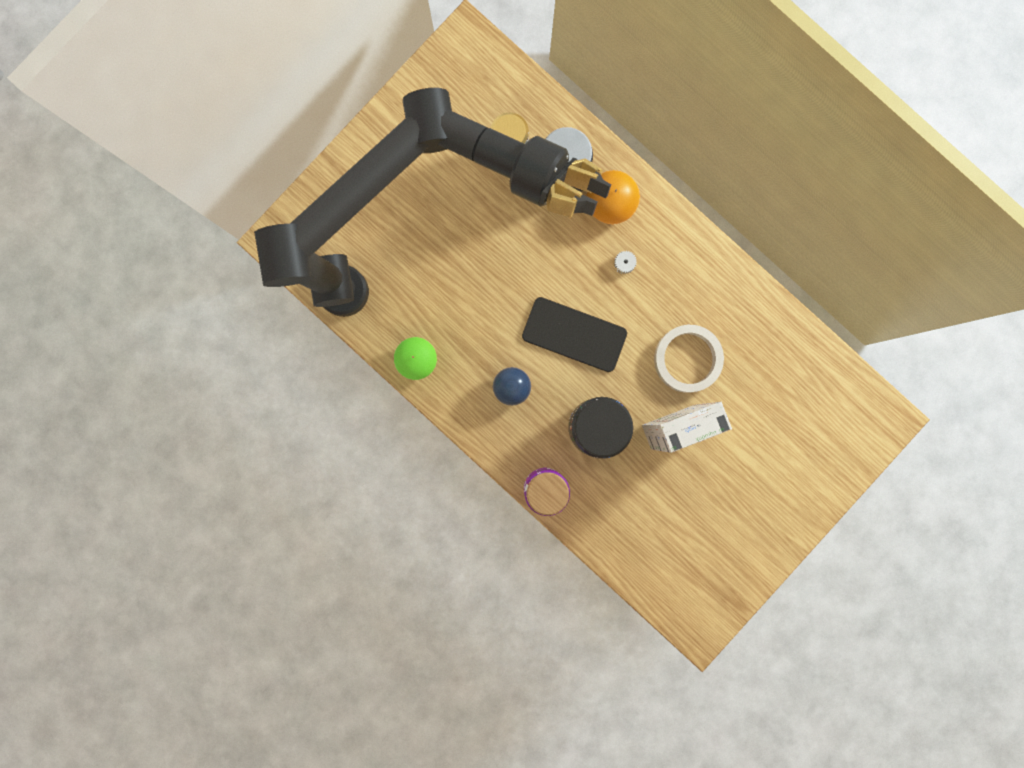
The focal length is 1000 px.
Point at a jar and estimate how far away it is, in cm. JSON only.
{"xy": [601, 427], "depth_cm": 138.5}
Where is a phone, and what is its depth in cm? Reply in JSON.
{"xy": [574, 334], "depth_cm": 148.4}
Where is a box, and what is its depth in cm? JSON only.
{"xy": [686, 427], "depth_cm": 129.9}
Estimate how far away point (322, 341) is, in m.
2.244
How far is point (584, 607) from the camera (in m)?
2.220
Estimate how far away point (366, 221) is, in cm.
149.9
